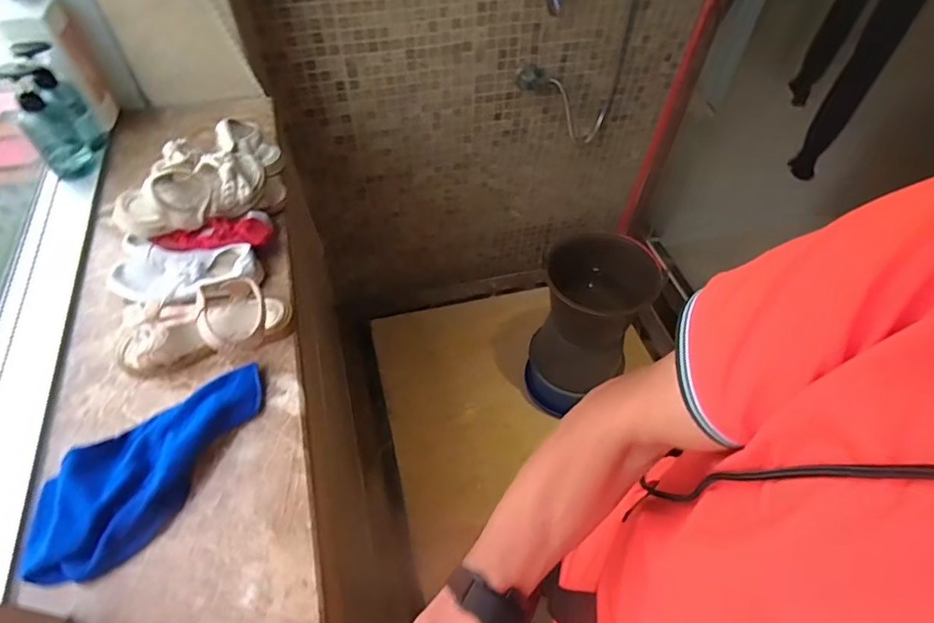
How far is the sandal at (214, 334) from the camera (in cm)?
63.1
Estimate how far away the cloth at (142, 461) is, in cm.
54.1
